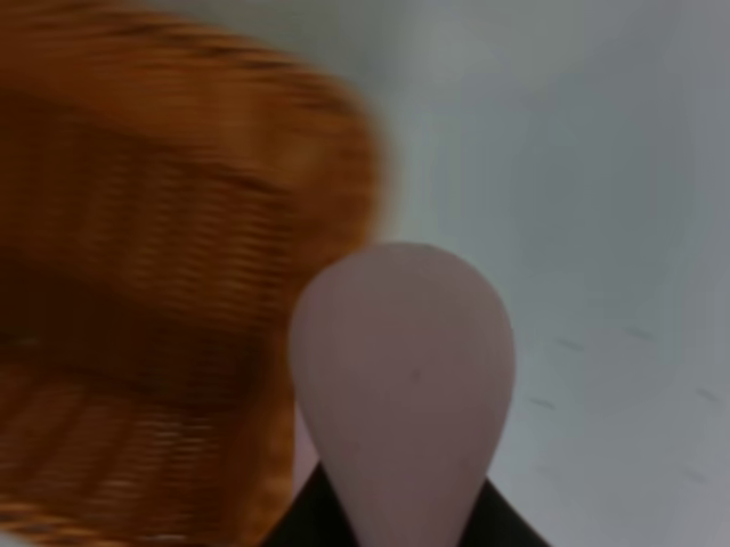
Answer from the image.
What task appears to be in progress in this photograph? A gripper appears to be handling a rounded object beside a container, possibly to place it inside or after removing it.
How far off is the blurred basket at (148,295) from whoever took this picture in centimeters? 31.8
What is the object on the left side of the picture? A brown woven basket.
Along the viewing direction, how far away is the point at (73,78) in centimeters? 28.8
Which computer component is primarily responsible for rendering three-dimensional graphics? The graphics processing unit (GPU).
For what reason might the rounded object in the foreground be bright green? It is dull pink, not green.
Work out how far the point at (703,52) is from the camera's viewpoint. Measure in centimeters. 32.1
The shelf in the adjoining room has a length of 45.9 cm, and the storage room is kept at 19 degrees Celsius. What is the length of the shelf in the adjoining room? The shelf in the adjoining room is 45.9 cm long.
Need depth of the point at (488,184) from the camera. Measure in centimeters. 32.5
